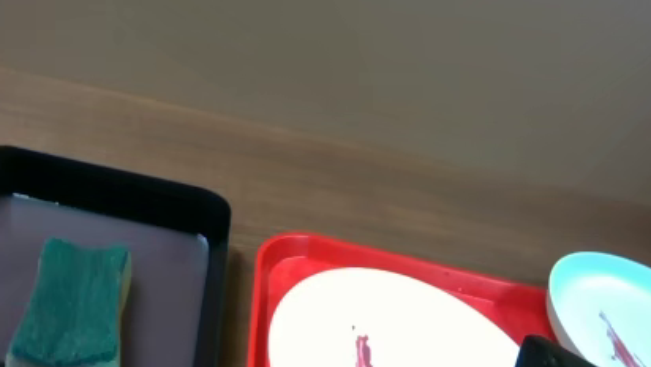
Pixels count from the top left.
Input: Report the depth value at the point at (x=582, y=310). Tell me briefly.
Output: 44.6 centimetres.
Input: Figure out the depth difference between the point at (x=283, y=106) and the closer point at (x=560, y=291)
Tell me briefly.
Output: 17.3 centimetres, approximately.
Input: I want to know how far the point at (x=280, y=255) is from the camera. Tell me briefly.
Output: Estimated at 39.5 centimetres.
